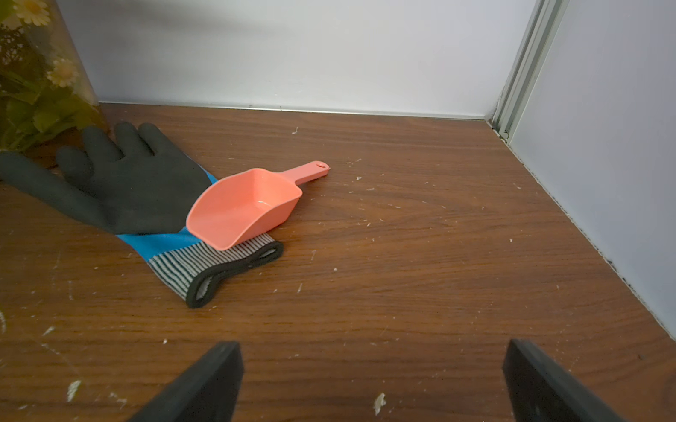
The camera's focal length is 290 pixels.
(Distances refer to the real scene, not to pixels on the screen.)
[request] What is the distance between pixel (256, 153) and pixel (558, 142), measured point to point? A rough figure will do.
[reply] That's roughly 0.42 meters.
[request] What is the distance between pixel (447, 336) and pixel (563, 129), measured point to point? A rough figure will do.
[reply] That's roughly 0.35 meters.
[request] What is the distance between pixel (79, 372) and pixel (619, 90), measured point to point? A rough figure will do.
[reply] That's roughly 0.52 meters.
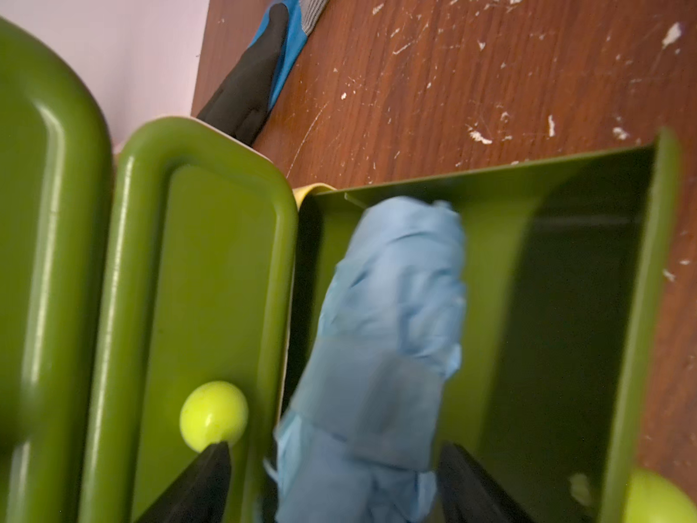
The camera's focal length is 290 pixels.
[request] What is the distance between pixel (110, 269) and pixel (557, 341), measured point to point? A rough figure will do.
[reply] That's roughly 0.17 meters.
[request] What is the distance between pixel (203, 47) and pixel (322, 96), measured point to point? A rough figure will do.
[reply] That's roughly 0.30 meters.
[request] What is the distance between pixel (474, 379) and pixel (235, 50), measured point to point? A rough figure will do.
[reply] That's roughly 0.42 meters.
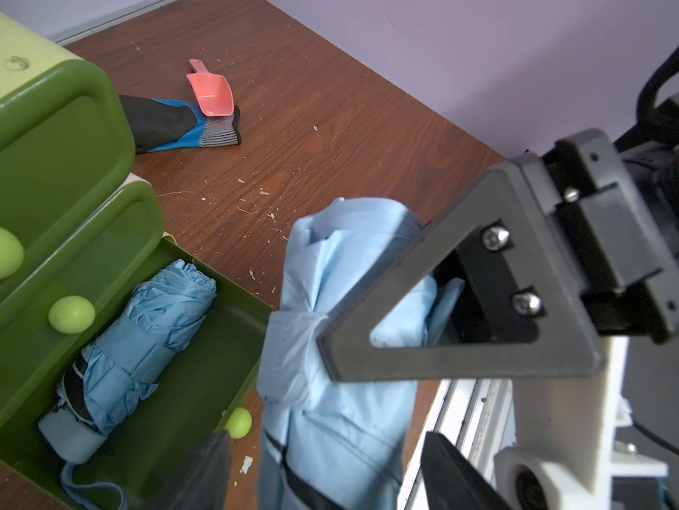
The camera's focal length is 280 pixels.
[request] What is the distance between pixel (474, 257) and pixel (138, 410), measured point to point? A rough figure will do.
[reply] That's roughly 0.30 meters.
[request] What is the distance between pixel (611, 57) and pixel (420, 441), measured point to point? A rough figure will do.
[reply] That's roughly 0.58 meters.
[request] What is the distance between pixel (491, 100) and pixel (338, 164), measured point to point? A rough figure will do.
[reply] That's roughly 0.33 meters.
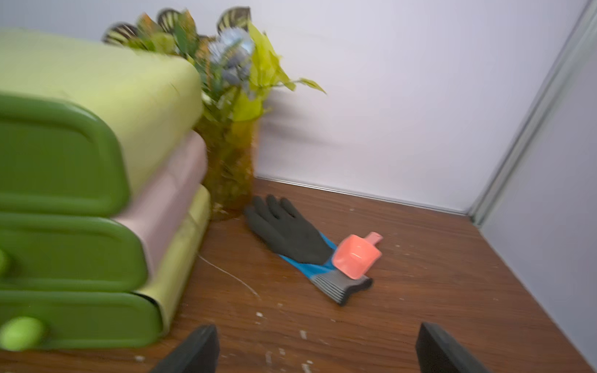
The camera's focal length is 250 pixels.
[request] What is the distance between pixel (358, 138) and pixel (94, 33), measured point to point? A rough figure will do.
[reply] That's roughly 0.57 meters.
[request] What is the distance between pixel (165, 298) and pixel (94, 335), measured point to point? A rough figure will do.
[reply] That's roughly 0.07 meters.
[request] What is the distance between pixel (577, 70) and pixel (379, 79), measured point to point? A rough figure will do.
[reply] That's roughly 0.35 meters.
